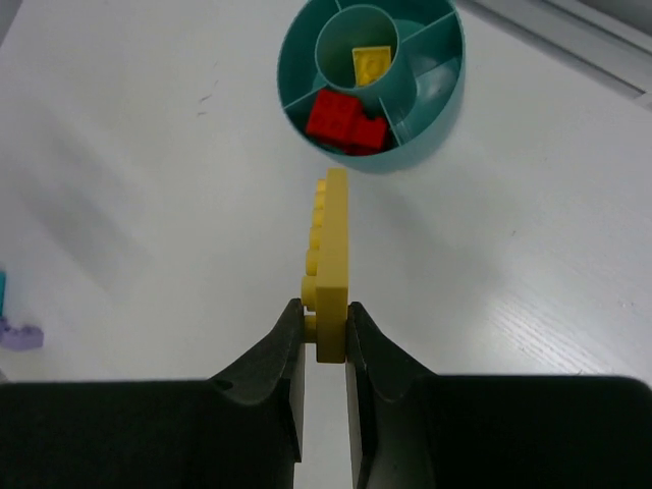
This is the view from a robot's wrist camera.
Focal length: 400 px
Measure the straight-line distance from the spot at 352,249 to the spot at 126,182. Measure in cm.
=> About 30.3 centimetres.
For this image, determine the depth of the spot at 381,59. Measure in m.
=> About 0.319 metres.
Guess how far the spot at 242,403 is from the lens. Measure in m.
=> About 0.042 metres.
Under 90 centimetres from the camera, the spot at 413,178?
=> Yes.
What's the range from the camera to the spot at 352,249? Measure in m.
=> About 0.404 metres.
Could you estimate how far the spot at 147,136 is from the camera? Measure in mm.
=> About 487 millimetres.
